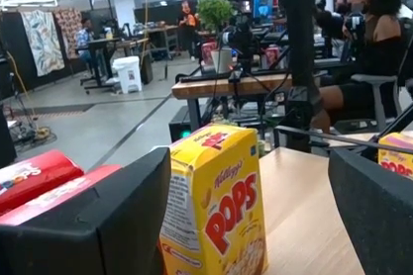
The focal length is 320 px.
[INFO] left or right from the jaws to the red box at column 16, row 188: Left
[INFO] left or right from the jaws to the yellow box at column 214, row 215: Left
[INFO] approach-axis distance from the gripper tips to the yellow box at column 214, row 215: 0.067 meters
